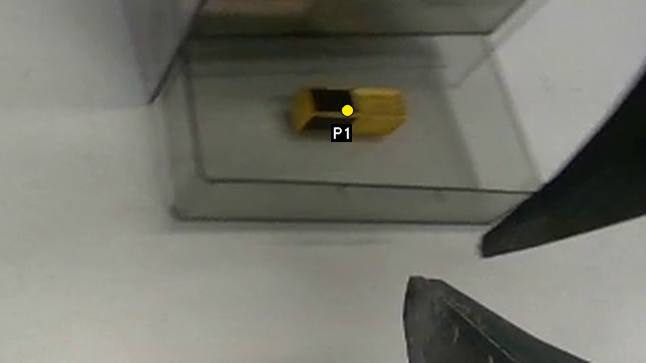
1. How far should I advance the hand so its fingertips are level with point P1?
Point P1 is 0.283 m ahead.
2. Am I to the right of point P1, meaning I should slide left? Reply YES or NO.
NO
